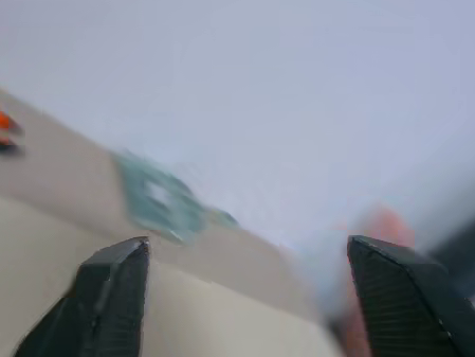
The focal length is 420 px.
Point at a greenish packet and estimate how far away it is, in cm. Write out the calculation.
Pixel: (161, 199)
Opposite edges: (121, 179), (202, 228)
Apparent size = sqrt((202 - 121)**2 + (228 - 179)**2) = 95 px
Real size ~ 13.5 cm
Depth = focal length * real size / apparent size = 420 * 13.5 / 95 = 59.7 cm
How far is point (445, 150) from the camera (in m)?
0.841
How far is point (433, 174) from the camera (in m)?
0.879
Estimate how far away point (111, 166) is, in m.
0.594
